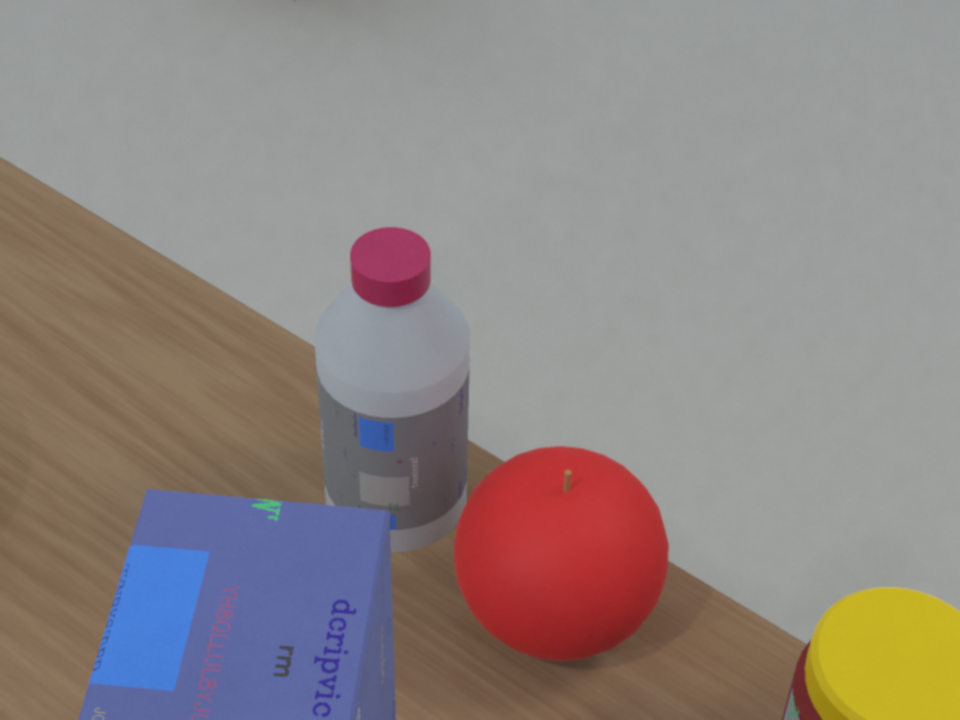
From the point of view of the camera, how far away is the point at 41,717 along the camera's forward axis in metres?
0.665

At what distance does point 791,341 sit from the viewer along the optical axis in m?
1.950

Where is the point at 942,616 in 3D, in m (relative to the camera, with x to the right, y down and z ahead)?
(0.142, 0.079, 0.532)

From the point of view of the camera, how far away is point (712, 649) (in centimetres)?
69.2

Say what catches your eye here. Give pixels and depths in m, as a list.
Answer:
- bottle (395,391): 0.651 m

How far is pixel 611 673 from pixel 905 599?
17.5 centimetres

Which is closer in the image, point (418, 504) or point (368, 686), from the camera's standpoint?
point (368, 686)

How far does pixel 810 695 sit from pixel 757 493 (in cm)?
128.5

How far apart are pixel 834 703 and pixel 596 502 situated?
0.508 ft

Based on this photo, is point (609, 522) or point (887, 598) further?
point (609, 522)

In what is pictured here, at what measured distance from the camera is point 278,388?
0.785m

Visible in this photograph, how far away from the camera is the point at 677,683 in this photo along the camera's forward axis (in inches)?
26.80

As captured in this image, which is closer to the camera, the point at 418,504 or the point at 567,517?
the point at 567,517

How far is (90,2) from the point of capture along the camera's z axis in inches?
93.46

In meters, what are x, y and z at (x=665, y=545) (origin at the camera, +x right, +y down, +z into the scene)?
(0.071, 0.071, 0.664)

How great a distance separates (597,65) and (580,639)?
68.02 inches

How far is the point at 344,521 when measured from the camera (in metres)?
0.391

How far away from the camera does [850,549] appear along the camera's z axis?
1.748 meters
